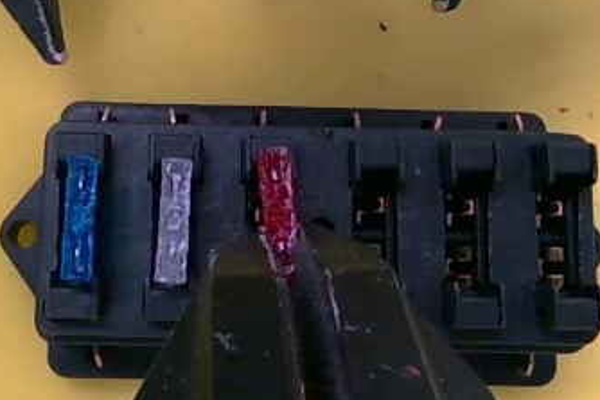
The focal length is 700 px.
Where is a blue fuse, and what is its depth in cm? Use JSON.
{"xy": [78, 244], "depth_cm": 11.1}
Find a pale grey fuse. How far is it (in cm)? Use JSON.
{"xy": [173, 237], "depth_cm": 11.2}
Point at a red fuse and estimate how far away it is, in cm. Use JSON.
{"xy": [277, 182], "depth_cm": 11.3}
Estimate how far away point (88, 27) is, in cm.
14.2
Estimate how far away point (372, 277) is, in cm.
7.8
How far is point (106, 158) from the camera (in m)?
0.117
